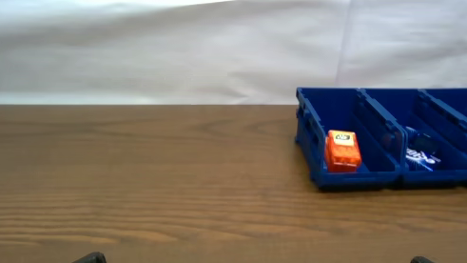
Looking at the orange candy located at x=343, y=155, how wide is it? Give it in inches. It's about 1.6 inches across.
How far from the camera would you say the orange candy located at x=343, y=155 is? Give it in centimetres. About 38.0 centimetres.
